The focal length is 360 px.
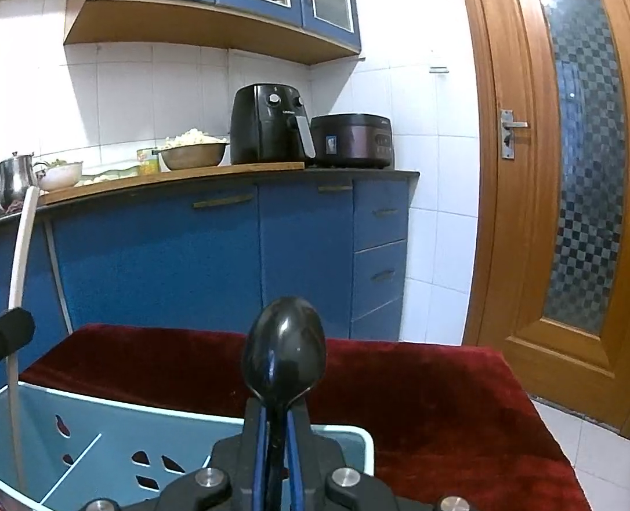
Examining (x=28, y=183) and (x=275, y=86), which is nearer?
(x=28, y=183)

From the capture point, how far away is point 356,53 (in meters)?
1.35

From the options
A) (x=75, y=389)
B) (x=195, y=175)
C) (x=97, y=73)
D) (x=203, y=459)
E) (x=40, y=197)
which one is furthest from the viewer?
(x=97, y=73)

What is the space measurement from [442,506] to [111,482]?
0.16 metres

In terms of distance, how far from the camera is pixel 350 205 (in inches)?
43.10

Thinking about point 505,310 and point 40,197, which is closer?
point 40,197

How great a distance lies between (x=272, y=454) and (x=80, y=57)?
124.5 cm

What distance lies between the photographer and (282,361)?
0.11m

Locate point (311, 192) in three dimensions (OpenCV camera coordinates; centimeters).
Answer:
(-0.6, -17.3, 95.9)

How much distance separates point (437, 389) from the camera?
12.00 inches

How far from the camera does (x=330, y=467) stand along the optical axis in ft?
0.26

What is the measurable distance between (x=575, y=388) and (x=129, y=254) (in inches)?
58.13

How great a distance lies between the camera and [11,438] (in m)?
0.12

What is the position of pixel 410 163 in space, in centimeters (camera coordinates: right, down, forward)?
(38.5, -37.6, 136.9)

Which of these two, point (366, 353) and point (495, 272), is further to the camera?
point (495, 272)

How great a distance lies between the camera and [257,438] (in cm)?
8.7

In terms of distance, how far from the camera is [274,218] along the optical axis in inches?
34.28

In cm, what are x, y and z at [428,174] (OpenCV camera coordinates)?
(44.7, -32.9, 132.7)

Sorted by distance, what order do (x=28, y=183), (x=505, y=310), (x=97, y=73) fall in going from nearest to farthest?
(x=28, y=183)
(x=97, y=73)
(x=505, y=310)

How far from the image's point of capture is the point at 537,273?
3.626ft

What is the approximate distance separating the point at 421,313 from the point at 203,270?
1026 mm

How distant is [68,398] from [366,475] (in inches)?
5.80

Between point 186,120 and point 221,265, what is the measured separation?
69.1 cm
